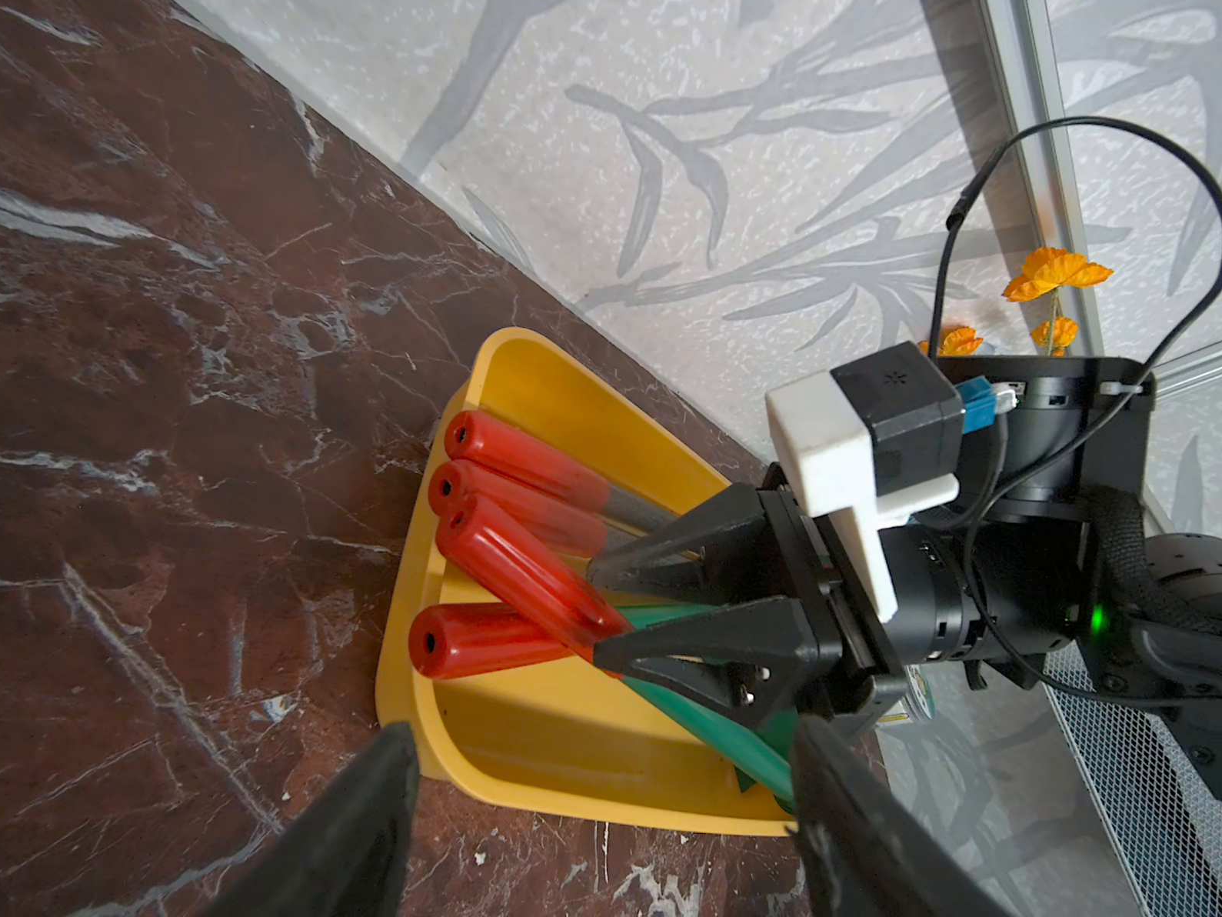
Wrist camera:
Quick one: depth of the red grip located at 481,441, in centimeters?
23.6 centimeters

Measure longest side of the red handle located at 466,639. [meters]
0.050 meters

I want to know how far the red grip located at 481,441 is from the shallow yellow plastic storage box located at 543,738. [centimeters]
18.2 centimeters

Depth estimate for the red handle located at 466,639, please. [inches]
7.4 inches

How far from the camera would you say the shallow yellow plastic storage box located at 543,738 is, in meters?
0.309 meters

